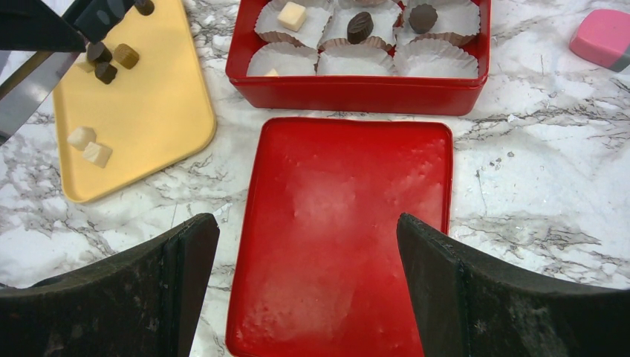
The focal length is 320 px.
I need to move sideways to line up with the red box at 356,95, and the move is 45 mm to the right.
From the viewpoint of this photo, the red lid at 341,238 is 320 mm away.
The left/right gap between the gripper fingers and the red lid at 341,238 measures 30 mm to the right.
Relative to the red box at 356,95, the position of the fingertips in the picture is lower.
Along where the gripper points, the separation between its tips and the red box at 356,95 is 184 mm.
